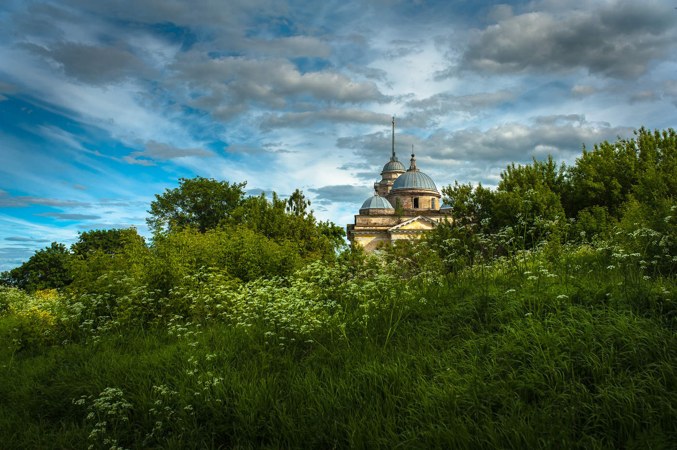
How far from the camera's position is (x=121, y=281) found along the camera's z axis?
745 cm

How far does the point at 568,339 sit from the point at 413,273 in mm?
4730

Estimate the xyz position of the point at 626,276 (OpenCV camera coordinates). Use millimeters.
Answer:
(3829, 685, 5102)

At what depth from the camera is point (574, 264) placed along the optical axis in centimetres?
618

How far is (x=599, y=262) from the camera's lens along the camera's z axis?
6.82 m

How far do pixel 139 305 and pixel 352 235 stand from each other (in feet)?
103

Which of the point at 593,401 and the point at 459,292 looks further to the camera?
the point at 459,292

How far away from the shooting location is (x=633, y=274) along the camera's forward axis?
18.0ft

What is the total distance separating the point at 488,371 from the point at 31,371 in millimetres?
6122

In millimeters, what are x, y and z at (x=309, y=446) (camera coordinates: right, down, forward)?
(-258, 1990, 3436)

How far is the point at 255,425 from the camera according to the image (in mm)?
3752

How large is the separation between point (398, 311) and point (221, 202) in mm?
32434

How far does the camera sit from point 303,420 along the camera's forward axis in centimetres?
364

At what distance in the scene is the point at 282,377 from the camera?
4.46 metres

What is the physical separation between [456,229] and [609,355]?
15.1 meters

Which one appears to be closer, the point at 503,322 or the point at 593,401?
the point at 593,401

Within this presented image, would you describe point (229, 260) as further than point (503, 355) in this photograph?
Yes

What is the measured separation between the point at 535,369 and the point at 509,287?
6.94 ft

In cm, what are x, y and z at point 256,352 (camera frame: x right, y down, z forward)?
(-110, 171, 514)

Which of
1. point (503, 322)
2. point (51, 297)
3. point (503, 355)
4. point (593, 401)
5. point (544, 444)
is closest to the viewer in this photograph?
point (544, 444)

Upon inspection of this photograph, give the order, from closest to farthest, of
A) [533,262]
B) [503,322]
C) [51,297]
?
[503,322] < [533,262] < [51,297]

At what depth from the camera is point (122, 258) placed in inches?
373

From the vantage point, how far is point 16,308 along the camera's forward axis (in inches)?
404
